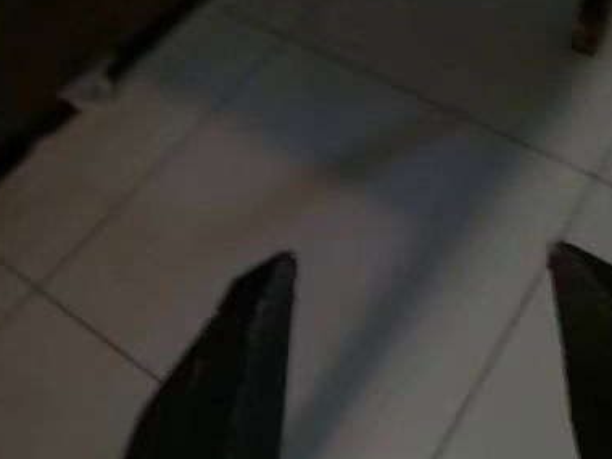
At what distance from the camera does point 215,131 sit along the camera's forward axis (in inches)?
38.80

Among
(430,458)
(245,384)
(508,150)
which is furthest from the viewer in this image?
(508,150)

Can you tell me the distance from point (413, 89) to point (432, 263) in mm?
299

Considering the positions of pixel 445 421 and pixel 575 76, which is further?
pixel 575 76

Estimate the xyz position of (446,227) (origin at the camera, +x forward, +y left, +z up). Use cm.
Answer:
(86.6, -18.8, 0.2)

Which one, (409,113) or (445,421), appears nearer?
(445,421)

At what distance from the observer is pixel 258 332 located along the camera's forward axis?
90mm

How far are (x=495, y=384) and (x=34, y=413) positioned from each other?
0.552m

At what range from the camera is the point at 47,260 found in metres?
0.915

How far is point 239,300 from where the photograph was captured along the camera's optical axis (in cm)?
9.8

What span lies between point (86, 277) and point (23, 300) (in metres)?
0.084

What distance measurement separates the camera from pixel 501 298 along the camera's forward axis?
2.661 feet

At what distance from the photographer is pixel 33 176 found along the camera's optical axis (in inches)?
38.66

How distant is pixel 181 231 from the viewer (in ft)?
2.964

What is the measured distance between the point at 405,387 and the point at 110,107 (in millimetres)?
614

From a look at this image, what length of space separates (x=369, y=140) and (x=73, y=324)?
0.463m

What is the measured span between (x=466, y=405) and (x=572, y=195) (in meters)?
0.328

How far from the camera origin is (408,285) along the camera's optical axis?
2.734ft

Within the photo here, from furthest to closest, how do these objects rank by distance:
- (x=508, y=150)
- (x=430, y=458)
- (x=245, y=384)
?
1. (x=508, y=150)
2. (x=430, y=458)
3. (x=245, y=384)

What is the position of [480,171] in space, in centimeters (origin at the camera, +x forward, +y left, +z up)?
(90.5, -24.6, 8.1)

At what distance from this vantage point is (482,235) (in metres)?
0.855

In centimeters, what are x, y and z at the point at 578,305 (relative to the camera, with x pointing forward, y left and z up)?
(9.7, -4.1, -1.1)
